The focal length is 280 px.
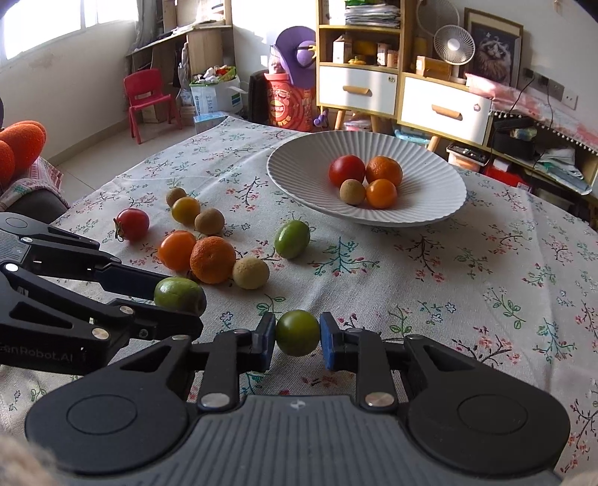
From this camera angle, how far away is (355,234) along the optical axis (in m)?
0.238

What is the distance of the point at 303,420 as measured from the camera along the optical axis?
0.049 meters

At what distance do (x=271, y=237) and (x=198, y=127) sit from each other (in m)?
1.357

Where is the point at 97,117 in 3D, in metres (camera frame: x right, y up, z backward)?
(-1.644, 1.127, -1.654)

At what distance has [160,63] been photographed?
1540mm

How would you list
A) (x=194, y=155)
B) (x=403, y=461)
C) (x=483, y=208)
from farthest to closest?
(x=194, y=155) > (x=483, y=208) > (x=403, y=461)

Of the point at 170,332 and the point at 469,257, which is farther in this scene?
the point at 469,257

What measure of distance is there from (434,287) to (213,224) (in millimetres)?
197

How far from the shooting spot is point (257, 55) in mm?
1386

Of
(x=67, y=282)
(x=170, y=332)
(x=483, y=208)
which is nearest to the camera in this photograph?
(x=170, y=332)

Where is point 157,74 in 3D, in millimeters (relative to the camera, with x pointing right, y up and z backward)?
(-984, 1273, -1491)

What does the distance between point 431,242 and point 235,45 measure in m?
1.866

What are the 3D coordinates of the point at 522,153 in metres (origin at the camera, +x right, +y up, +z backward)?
(0.855, 0.383, -0.738)

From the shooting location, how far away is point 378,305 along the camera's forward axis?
0.184 meters

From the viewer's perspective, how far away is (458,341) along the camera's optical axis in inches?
6.22

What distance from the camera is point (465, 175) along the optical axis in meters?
0.330

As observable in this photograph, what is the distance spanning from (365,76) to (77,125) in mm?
2159

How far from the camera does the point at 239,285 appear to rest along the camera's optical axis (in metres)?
0.209

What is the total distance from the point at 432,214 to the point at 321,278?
0.110 m

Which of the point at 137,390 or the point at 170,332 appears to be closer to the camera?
the point at 137,390

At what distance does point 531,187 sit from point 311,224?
1.096m

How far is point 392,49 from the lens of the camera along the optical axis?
91.1cm
